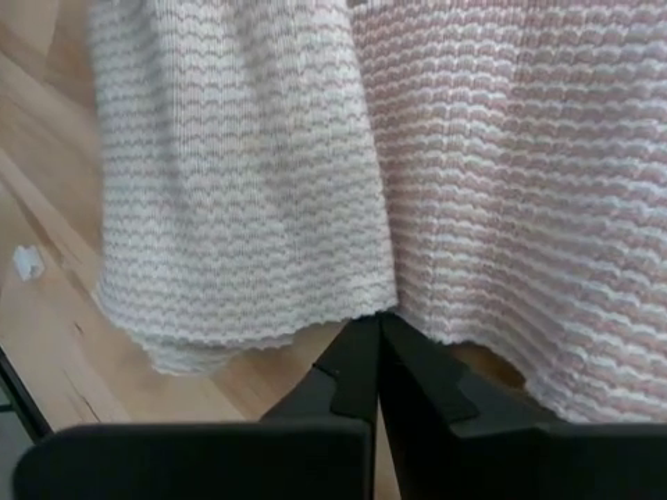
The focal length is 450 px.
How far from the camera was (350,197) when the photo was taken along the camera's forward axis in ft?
0.310

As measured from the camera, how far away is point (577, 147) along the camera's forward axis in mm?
82

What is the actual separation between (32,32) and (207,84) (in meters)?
0.175

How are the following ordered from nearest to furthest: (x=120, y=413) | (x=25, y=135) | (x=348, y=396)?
(x=348, y=396)
(x=120, y=413)
(x=25, y=135)

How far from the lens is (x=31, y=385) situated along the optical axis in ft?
0.733

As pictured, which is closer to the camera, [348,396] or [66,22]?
[348,396]

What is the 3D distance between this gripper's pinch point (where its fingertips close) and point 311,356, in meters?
0.025

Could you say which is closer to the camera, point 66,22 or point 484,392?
point 484,392

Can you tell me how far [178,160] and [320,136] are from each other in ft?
0.099

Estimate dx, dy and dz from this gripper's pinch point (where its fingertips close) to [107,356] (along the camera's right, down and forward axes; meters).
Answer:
(-0.103, 0.024, 0.074)

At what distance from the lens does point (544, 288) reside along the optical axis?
8.5 cm

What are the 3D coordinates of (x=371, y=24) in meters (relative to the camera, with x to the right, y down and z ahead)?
(0.009, -0.052, 0.103)

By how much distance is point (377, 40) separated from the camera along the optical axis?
3.98 inches

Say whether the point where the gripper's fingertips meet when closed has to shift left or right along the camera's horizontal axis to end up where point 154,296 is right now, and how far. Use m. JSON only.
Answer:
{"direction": "left", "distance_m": 0.050}

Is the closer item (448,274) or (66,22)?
(448,274)

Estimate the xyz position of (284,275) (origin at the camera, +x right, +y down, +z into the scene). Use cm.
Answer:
(-1.1, 0.6, 9.7)

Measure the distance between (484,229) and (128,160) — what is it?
0.260 ft

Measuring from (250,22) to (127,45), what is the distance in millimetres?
29

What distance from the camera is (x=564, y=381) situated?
8.2cm

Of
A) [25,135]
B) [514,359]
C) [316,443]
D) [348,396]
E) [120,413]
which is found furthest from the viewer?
[25,135]

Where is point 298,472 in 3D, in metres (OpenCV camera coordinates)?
(-0.003, 0.018, 0.036)

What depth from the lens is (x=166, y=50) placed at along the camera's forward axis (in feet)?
0.300

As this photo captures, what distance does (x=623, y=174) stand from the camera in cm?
7.7

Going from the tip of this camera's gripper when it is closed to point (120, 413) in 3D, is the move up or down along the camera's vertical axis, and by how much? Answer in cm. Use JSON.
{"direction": "down", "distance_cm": 4.7}

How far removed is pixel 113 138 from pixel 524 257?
0.306 ft

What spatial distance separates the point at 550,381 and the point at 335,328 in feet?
0.179

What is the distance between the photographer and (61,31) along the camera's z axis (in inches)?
7.60
